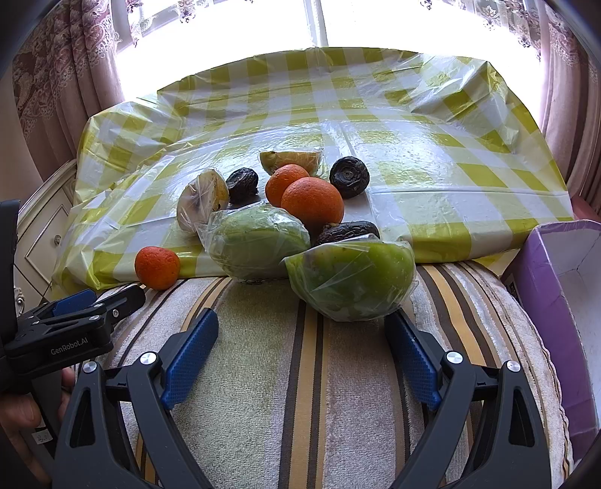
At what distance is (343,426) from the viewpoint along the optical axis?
0.218ft

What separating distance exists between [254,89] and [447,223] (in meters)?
0.600

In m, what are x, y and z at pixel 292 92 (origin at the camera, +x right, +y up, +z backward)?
(-0.026, 0.406, -0.500)

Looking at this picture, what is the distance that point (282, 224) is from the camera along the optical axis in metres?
0.117

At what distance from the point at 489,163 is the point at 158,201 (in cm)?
46.7

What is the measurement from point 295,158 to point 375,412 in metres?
0.196

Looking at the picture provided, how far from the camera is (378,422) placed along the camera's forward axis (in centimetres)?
6.5

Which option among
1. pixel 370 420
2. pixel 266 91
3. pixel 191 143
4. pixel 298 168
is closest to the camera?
pixel 370 420

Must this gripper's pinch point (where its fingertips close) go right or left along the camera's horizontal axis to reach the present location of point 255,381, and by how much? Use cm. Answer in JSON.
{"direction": "left", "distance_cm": 2.0}

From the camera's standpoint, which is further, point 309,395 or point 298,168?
point 298,168

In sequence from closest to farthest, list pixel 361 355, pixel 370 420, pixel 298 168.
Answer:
1. pixel 370 420
2. pixel 361 355
3. pixel 298 168

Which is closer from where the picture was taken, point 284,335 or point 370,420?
point 370,420

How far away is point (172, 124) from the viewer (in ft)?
1.582

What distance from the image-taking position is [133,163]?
404mm

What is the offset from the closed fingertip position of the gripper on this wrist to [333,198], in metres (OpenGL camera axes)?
(0.020, 0.071, -0.024)

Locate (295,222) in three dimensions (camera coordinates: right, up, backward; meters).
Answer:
(-0.004, 0.014, -0.123)

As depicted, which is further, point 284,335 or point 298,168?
point 298,168

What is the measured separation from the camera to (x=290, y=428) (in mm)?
67

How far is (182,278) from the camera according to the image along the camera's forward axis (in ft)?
0.553

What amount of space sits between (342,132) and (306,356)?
33.1cm

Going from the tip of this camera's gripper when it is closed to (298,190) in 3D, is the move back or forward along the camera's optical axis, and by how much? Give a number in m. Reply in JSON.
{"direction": "forward", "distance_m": 0.024}

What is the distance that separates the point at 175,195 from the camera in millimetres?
263

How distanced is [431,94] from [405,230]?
0.421 metres

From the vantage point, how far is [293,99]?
0.492m

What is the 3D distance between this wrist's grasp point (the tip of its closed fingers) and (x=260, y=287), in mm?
31

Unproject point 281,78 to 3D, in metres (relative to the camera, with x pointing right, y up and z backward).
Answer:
(-0.059, 0.477, -0.515)

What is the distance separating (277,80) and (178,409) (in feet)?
2.289
